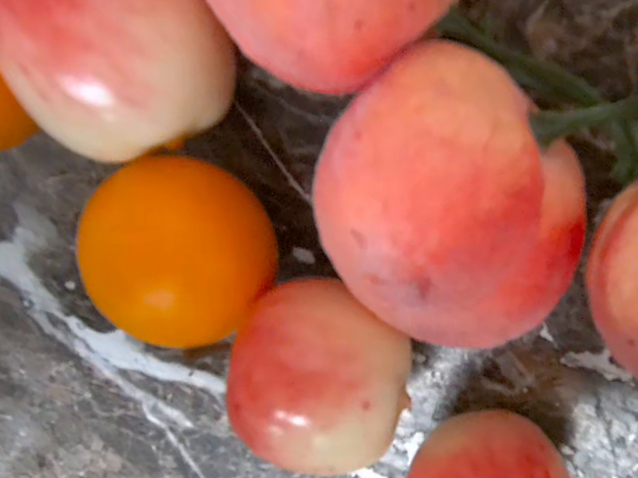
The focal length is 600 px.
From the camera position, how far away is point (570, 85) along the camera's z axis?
10.0cm

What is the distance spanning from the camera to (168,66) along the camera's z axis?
104 millimetres

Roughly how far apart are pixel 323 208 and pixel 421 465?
0.167 feet

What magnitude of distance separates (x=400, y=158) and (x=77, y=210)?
9.6 centimetres

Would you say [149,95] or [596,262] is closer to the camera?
[596,262]

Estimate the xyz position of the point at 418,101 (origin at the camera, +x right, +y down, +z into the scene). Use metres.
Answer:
(0.014, -0.016, 0.080)

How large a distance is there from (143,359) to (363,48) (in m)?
0.101

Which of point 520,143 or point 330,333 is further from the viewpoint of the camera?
point 330,333

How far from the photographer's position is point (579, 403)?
11.6 cm

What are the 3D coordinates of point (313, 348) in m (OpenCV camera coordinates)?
(0.000, 0.017, 0.103)

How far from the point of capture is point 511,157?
0.077 metres

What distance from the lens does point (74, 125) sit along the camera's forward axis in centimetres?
10.8

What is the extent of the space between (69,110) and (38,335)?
7.8cm

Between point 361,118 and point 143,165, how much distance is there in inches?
1.77

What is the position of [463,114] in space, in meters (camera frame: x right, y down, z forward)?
(0.019, -0.015, 0.078)

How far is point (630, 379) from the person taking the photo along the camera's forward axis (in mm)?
110

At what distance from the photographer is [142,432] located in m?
0.163

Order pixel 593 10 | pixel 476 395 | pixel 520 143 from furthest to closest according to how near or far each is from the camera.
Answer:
pixel 476 395 > pixel 593 10 > pixel 520 143

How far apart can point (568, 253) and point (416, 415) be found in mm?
61

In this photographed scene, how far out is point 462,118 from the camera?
77mm

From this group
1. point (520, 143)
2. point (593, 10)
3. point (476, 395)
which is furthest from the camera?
point (476, 395)

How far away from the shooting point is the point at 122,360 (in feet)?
0.522

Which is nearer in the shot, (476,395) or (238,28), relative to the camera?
(238,28)
